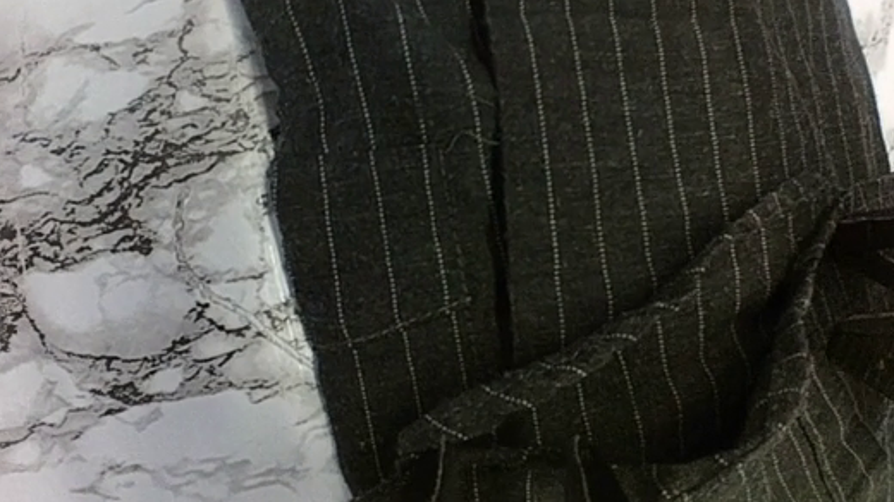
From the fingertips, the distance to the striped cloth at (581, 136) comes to 0.074 m.
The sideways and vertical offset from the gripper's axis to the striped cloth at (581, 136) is 0.016 m right and 0.039 m up.
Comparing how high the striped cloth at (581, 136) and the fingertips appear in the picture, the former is higher.
